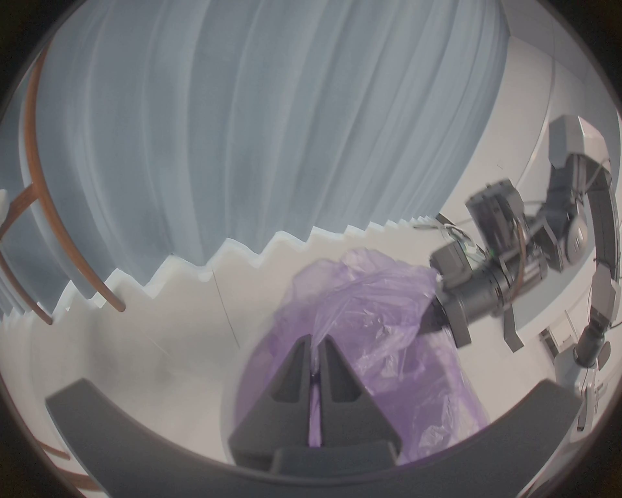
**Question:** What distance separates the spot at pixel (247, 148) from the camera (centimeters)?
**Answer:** It's roughly 35.9 centimeters from the lens.

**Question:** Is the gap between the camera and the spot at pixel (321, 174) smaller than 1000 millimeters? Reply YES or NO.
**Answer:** YES

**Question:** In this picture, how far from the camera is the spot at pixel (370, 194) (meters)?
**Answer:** Around 0.723 meters.

